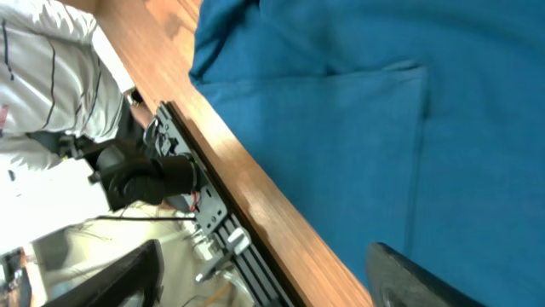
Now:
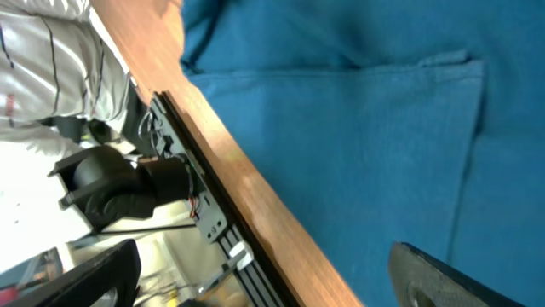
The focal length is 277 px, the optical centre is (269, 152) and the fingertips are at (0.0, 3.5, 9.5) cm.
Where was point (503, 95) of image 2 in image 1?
[438, 91]
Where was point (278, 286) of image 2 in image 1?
[273, 267]
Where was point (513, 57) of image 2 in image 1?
[442, 65]
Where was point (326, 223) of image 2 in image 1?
[315, 202]
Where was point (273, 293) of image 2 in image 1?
[269, 274]
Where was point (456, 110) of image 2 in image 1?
[407, 104]
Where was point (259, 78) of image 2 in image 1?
[258, 86]
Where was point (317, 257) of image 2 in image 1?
[307, 234]
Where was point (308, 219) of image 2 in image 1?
[299, 201]
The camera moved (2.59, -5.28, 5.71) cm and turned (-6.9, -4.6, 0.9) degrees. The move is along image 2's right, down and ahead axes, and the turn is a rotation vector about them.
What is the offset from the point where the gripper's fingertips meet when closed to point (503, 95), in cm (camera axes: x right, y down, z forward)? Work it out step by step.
In image 1: (438, 91)
Lens distortion: small
Without the rotation = (438, 91) rotated by (6.9, 4.6, -0.9) degrees = (476, 47)
Shift in y = 47 - 95 = -48 px
Pixels from centre = 47 - 152 = -105 px
Depth = (focal length · move down - pixels from centre · move ahead) / shift = (277 · (-5.28) - (-105) · 5.71) / (-48) = (-1462.56 - (-599.55)) / (-48) = -863.01 / (-48) = 18.0 cm
Right of the camera ≈ 15.4 cm
Down from the camera ≈ -3.7 cm
Offset = (right, down, depth) - fingertips = (15.4, -3.7, 18.0) - (0.0, 3.5, 9.5) = (15.4, -7.2, 8.5) cm
Would the fingertips close on that exact spot? no
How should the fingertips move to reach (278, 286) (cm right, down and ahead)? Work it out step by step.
In image 1: (273, 267)
Lens distortion: small
Without the rotation = (273, 267) rotated by (6.9, 4.6, -0.9) degrees = (296, 230)
Shift in y = 230 - 286 = -56 px
Pixels from centre = 230 - 152 = 78 px
Depth = (focal length · move down - pixels from centre · move ahead) / shift = (277 · (-5.28) - 78 · 5.71) / (-56) = (-1462.56 - 445.38) / (-56) = -1907.94 / (-56) = 34.1 cm
Right of the camera = (x - centre x) · depth / focal length = (278 - 269) · 34.1 / 277 = 1.1 cm
Down from the camera = (y - centre y) · depth / focal length = (286 - 152) · 34.1 / 277 = 16.5 cm
Offset = (right, down, depth) - fingertips = (1.1, 16.5, 34.1) - (0.0, 3.5, 9.5) = (1.1, 13.0, 24.6) cm
Would the fingertips close on that exact spot? no
